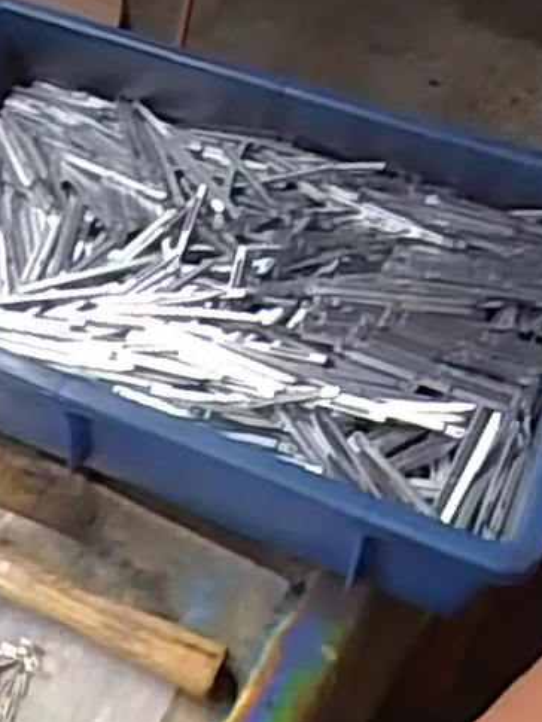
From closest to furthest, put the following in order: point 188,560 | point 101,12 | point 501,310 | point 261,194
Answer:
point 188,560 < point 501,310 < point 261,194 < point 101,12

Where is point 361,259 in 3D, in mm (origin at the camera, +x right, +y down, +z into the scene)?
(48, -55, 584)

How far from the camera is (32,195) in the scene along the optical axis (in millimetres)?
639

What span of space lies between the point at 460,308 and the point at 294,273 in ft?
0.295

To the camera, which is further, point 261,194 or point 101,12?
point 101,12

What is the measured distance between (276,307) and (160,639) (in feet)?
0.641

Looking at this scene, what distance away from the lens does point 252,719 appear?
457 mm

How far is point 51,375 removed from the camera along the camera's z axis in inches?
18.43

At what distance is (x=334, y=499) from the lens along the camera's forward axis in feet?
1.455

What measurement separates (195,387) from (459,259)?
16.6cm

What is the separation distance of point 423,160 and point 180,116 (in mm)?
157

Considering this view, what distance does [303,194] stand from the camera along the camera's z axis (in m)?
0.625

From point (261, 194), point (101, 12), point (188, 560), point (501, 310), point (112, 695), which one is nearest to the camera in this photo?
point (112, 695)

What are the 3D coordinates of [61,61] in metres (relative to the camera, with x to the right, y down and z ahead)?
(-0.138, -0.196, 0.685)

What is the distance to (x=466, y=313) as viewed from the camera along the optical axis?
562mm

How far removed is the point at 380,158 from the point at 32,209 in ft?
0.692

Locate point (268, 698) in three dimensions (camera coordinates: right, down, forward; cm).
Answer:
(-0.2, 15.0, 46.5)

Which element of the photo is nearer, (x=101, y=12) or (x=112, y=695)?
(x=112, y=695)

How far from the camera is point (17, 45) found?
0.677 metres

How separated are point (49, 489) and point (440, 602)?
19.7cm

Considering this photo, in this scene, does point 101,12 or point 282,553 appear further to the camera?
point 101,12

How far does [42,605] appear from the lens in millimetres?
465

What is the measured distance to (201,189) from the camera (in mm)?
620
